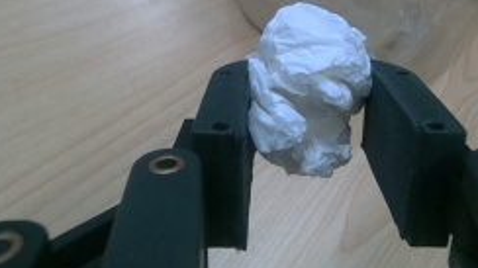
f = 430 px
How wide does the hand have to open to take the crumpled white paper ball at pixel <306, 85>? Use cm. 2.7 centimeters
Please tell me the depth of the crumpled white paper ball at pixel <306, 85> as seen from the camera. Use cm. 9.3 centimeters
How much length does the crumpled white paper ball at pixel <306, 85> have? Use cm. 4.0 centimeters
